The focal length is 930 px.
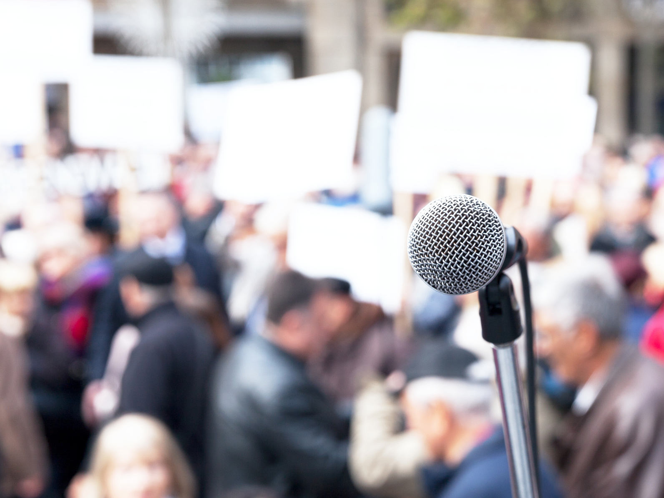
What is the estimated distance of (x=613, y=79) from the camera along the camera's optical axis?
2541cm

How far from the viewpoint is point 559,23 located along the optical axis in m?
20.7

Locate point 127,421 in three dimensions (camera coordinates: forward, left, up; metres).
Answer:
(3.05, 0.67, -0.56)

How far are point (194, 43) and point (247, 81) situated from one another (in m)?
1.92

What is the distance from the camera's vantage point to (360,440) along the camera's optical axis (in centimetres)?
314

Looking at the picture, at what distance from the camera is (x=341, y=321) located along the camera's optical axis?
4016 millimetres

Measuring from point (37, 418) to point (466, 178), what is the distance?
638 centimetres

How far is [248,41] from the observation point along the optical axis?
24.0 metres

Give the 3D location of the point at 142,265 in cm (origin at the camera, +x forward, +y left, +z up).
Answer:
(410, 84, -7)

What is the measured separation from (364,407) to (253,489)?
488 mm

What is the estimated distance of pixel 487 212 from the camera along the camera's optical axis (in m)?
1.00

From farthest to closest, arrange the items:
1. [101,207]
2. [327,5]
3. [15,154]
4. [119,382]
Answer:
[327,5]
[15,154]
[101,207]
[119,382]

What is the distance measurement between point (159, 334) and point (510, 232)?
3007 mm

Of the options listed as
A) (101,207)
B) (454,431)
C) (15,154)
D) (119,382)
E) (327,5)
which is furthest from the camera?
(327,5)

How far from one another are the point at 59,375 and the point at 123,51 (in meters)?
19.7

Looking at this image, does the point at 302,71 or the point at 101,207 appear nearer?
the point at 101,207

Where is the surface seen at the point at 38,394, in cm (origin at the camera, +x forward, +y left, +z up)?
(461, 146, -73)

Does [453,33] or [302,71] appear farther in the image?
[302,71]

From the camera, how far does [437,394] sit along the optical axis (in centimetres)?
264

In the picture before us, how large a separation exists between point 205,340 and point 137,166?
437 centimetres

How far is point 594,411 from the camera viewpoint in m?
2.87

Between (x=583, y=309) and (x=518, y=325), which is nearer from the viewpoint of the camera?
(x=518, y=325)

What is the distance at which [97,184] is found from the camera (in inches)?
356
